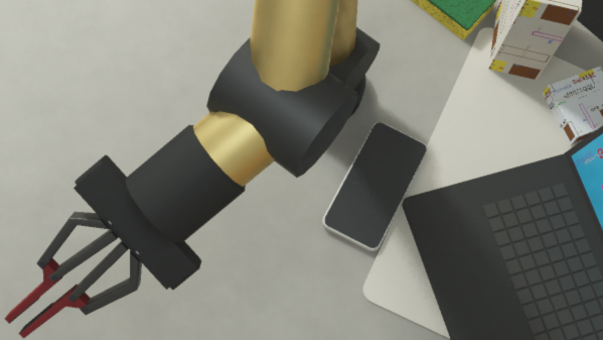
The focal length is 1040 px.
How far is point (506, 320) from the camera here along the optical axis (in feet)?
4.044

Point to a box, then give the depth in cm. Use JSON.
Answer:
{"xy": [540, 1], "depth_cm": 120.5}

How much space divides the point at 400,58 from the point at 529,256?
311 mm

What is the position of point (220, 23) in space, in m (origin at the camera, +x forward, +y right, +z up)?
(1.364, -0.104, 0.190)

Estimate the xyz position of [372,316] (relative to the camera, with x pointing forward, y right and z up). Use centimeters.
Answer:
(123.6, 8.5, -17.3)

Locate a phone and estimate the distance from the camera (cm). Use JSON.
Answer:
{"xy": [374, 187], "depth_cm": 128.6}

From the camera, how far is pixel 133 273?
2.929 ft

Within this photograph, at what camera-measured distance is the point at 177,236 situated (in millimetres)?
873

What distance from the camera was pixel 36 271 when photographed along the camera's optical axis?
122.3cm

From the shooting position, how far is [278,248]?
125.8 centimetres

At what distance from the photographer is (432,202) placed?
128.1cm

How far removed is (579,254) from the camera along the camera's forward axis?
127.1 cm

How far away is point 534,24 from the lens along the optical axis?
4.103 ft
